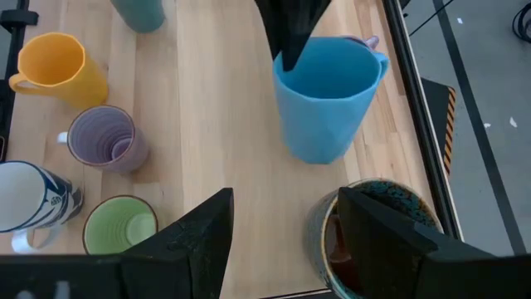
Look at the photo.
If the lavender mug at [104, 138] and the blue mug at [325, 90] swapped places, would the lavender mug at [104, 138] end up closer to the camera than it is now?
yes

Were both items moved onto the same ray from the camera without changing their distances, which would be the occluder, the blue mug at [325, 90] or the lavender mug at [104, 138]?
the blue mug

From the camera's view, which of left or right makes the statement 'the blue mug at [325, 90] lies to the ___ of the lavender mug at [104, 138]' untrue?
left

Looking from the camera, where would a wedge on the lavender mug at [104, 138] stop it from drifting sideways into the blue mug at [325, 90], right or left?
right

